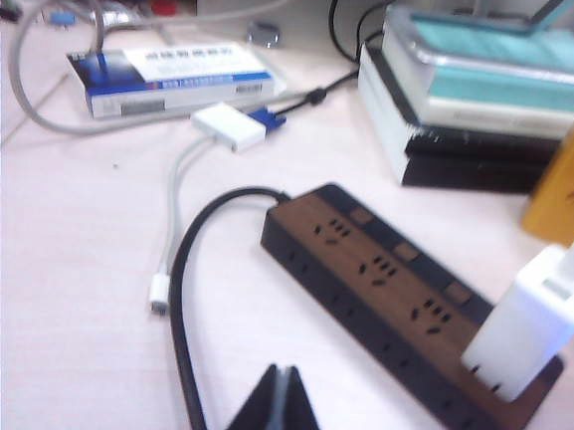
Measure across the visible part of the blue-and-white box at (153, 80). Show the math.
Physical size ~ 19.7 cm
Endpoints: (80, 85), (274, 72)
Apparent size = sqrt((274 - 80)**2 + (85 - 72)**2) = 194 px
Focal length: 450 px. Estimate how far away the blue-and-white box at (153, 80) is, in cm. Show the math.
Depth = focal length * physical size / apparent size = 450 * 19.7 / 194 = 45.7 cm
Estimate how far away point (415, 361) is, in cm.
25.2
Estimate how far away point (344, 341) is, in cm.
28.1
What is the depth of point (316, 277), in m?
0.295
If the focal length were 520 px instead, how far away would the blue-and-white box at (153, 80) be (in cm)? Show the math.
Depth = focal length * physical size / apparent size = 520 * 19.7 / 194 = 52.8 cm
